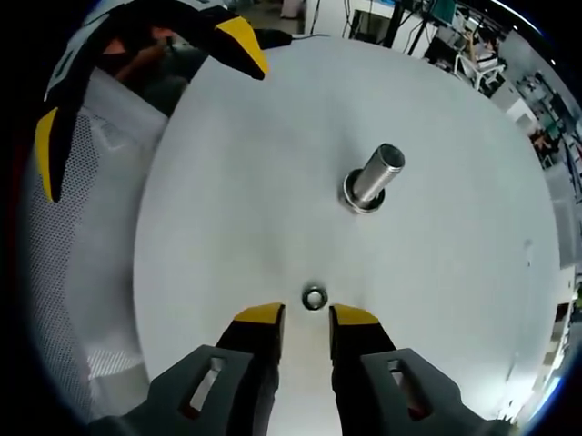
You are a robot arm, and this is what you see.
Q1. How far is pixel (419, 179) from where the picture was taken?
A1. ~6.5 inches

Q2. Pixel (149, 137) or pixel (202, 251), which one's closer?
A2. Pixel (202, 251)

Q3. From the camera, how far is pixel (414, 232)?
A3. ~6.0 inches

